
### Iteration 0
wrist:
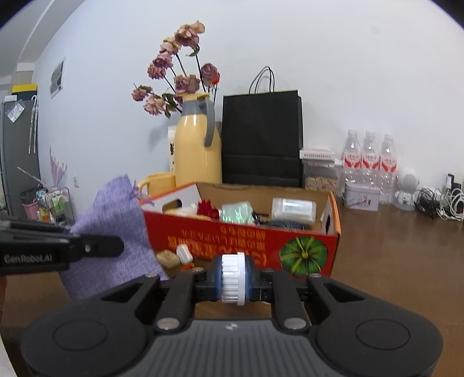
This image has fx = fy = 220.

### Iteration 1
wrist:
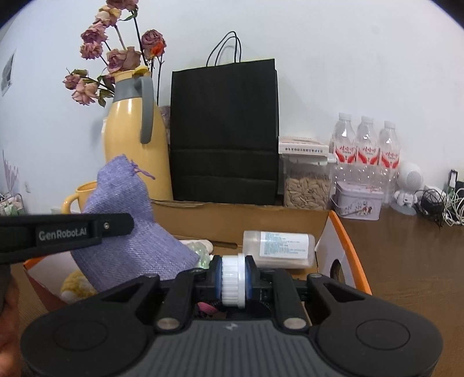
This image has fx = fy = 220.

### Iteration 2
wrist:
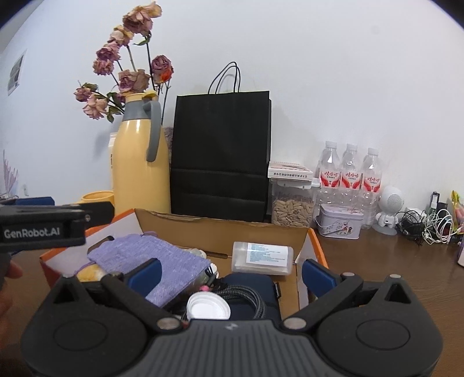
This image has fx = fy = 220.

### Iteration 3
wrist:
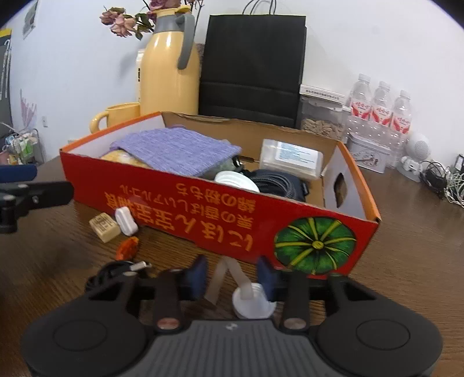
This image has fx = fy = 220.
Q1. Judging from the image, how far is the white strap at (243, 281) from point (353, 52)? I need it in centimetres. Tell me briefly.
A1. approx 62 centimeters

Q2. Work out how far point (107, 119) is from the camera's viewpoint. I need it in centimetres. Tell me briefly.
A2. It's roughly 43 centimeters from the lens.

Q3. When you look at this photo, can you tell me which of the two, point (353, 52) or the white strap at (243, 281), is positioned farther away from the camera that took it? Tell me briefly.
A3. It would be point (353, 52).

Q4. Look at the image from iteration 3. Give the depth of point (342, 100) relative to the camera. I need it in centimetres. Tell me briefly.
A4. Point (342, 100) sits about 37 centimeters away.

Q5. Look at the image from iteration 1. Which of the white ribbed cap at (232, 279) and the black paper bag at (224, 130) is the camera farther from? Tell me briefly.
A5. The black paper bag is the more distant one.

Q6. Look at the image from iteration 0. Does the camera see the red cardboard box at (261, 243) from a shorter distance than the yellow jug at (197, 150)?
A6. Yep

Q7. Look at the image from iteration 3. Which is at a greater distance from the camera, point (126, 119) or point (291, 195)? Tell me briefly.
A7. It would be point (126, 119).

